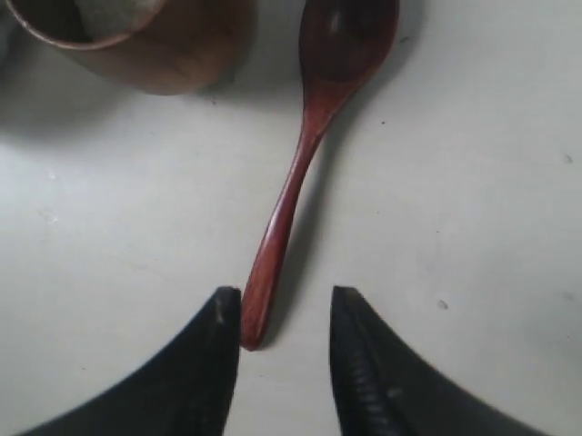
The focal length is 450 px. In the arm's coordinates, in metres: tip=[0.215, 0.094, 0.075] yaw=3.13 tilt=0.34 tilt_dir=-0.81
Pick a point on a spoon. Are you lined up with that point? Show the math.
Spoon: pixel (346, 40)
Where the gripper would land: (331, 249)
Error right in the image: about 0.004 m
Error up in the image: about 0.091 m
Image right, in the arm's axes = (cos(yaw), sin(yaw)) = (cos(3.13), sin(3.13)) = (-1.000, 0.012)
Image up, in the arm's axes = (-sin(yaw), cos(yaw)) = (-0.012, -1.000)
Move = error right * image right + error up * image up = 0.004 * (-1.000, 0.012) + 0.091 * (-0.012, -1.000) = (-0.005, -0.091) m
Goal = tip + move = (0.215, 0.094) + (-0.005, -0.091) = (0.210, 0.003) m
Length of the move = sqrt((-0.005)^2 + (-0.091)^2) = 0.091 m
Lined up (within 0.02 m)? 0.091 >= 0.02, so no
